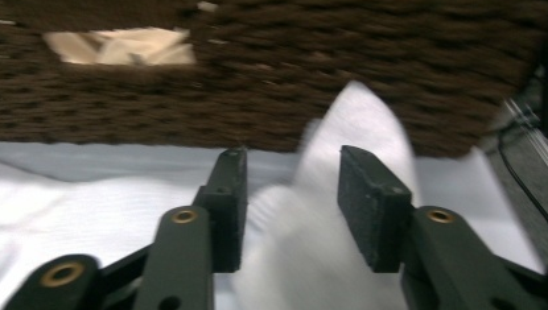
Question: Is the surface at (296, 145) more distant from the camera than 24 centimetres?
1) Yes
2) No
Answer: 2) No

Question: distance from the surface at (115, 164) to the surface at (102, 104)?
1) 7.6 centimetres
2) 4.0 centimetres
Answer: 2) 4.0 centimetres

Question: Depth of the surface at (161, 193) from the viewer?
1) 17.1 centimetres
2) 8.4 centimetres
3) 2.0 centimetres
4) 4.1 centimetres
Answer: 1) 17.1 centimetres

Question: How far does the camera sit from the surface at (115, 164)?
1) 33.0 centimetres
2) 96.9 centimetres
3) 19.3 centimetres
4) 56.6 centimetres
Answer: 3) 19.3 centimetres

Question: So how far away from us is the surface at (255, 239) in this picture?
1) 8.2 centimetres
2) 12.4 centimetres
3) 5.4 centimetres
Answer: 2) 12.4 centimetres

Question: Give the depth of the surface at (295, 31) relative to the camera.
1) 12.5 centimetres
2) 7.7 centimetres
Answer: 1) 12.5 centimetres

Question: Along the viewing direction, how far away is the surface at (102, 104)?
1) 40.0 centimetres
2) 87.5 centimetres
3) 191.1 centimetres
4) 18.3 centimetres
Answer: 4) 18.3 centimetres

